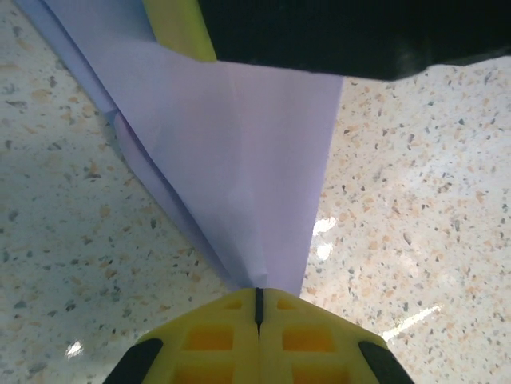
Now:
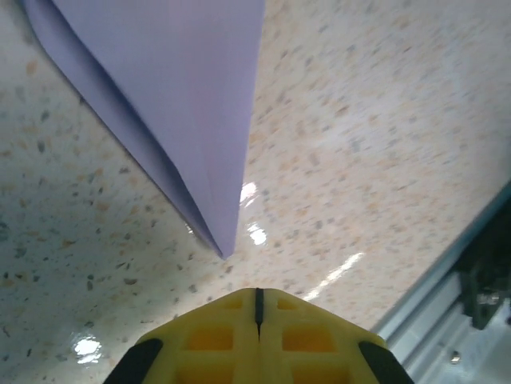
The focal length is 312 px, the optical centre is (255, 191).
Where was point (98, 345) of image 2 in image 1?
out of view
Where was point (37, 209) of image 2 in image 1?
[144, 276]
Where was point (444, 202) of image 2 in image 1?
out of view
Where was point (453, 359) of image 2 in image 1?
out of view
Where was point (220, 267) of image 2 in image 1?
hidden
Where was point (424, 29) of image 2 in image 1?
out of view
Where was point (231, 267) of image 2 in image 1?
hidden
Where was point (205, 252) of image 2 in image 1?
hidden
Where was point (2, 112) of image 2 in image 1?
[128, 195]
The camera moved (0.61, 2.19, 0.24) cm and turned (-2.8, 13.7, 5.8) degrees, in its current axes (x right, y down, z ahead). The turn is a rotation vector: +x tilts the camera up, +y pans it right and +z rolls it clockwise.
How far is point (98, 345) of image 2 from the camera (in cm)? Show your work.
Same point in image 1: out of view, so can't triangulate
Estimated depth ≈ 9.9 cm
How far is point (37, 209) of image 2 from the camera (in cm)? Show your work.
Same point in image 1: (144, 276)
Lens distortion: small
Without the rotation = (144, 276) rotated by (2.8, -13.7, -5.8) degrees = (63, 285)
Shift in y = 285 − 209 = 76 px
Pixels from centre = 285 − 191 = 94 px
Depth = (focal length × move down − pixels from centre × move ahead) / shift = (312 × 2.19 − 94 × 0.24) / 76 = (683.28 − 22.56) / 76 = 660.72 / 76 = 8.7 cm
